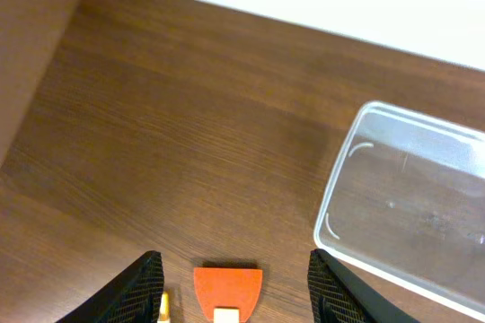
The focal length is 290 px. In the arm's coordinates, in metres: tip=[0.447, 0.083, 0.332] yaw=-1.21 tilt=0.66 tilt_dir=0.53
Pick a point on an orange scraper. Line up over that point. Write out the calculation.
Orange scraper: pixel (228, 285)
Where the gripper would land: (267, 230)
Error right in the image ≈ -0.054 m
Error up in the image ≈ -0.076 m
Image right, in the arm's axes = (cos(yaw), sin(yaw)) = (cos(-1.21), sin(-1.21)) = (0.353, -0.936)
Image up, in the arm's axes = (-sin(yaw), cos(yaw)) = (0.936, 0.353)
Move = error right × image right + error up × image up = -0.054 × (0.353, -0.936) + (-0.076) × (0.936, 0.353) = (-0.090, 0.024) m
New position = tip + move = (0.447, 0.083) + (-0.090, 0.024) = (0.357, 0.107) m
Length of the move = √((-0.090)² + 0.024²) = 0.093 m
Lined up before moving (within 0.02 m)? 0.093 ≥ 0.02, so no
